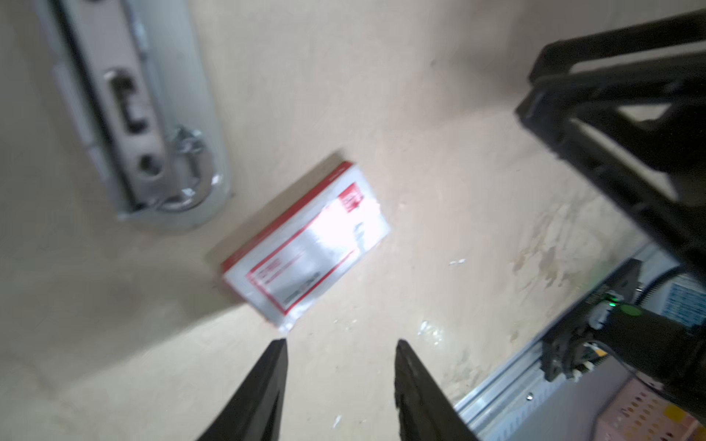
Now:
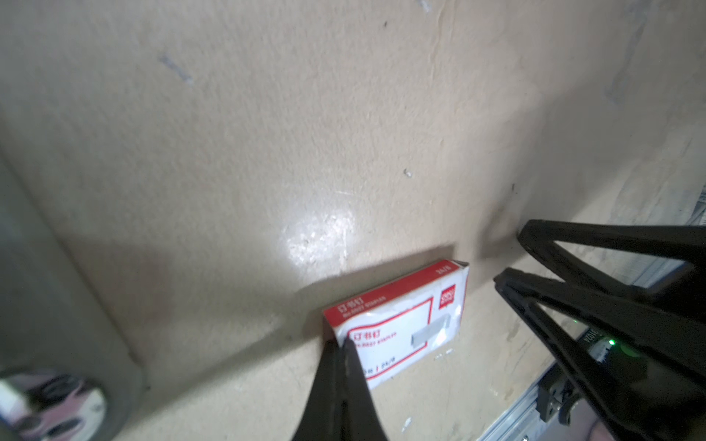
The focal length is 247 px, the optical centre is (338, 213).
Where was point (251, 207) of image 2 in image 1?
[321, 57]
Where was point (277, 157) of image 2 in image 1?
[342, 21]
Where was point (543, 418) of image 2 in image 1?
[547, 378]
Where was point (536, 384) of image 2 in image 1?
[540, 339]
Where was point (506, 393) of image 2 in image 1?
[511, 335]
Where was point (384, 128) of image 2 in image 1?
[418, 20]
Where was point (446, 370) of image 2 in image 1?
[458, 281]
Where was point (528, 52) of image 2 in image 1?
out of view
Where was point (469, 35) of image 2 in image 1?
out of view
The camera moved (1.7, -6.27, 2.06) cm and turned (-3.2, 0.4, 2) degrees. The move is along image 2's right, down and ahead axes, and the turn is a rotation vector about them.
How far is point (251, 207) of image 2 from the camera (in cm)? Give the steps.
Same point in image 1: (321, 57)
Lens distortion: small, but non-square pixels can throw off triangulation
Depth ≈ 7.6 cm
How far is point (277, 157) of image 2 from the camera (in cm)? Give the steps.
Same point in image 1: (342, 21)
Lens distortion: small, but non-square pixels can throw off triangulation
Depth ≈ 7.5 cm
